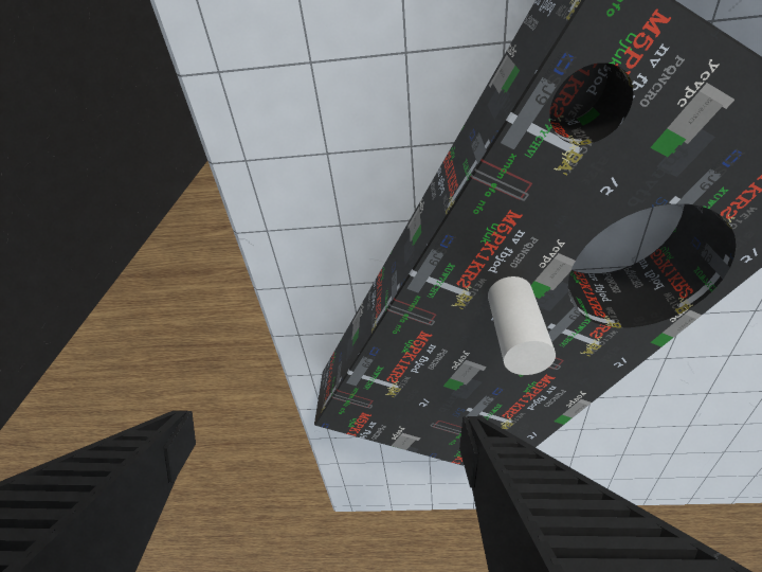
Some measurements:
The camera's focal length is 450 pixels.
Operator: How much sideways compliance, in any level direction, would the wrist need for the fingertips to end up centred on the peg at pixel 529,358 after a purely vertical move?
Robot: 55 millimetres
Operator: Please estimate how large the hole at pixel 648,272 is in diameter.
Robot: 45 millimetres
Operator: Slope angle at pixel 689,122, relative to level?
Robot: 0°
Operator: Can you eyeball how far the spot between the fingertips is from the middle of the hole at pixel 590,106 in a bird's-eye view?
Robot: 94 millimetres
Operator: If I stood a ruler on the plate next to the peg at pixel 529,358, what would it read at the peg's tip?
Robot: 26 millimetres
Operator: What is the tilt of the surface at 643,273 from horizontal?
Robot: 90°
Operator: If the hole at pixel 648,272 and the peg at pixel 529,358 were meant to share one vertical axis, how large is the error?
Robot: 40 millimetres
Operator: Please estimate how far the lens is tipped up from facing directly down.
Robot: 39°
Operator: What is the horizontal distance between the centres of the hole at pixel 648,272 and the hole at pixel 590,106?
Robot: 56 millimetres
